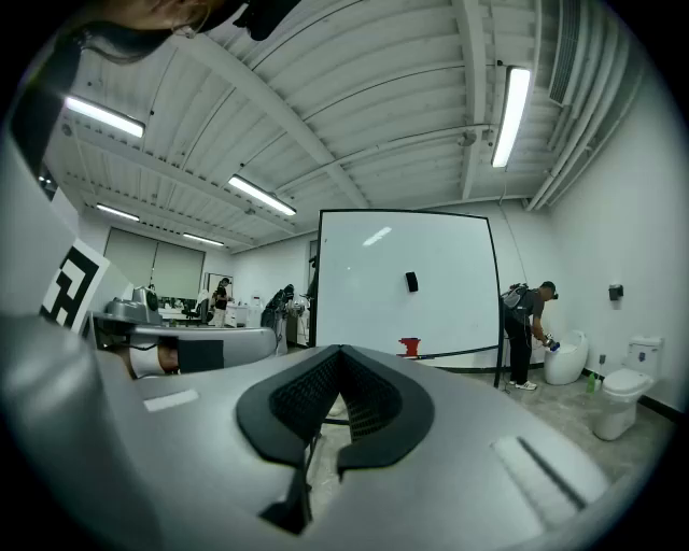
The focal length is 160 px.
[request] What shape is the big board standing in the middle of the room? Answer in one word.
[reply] Rectangular
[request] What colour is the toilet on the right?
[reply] White
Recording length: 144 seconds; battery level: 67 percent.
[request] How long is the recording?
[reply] 144 seconds
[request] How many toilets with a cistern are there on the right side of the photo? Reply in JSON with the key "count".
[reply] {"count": 1}
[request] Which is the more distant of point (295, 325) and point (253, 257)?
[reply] Probably point (253, 257).
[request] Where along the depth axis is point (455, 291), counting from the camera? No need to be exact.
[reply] Roughly 792 millimetres.
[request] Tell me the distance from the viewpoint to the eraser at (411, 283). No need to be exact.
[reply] It's roughly 822 millimetres from the lens.
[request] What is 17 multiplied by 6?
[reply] 102
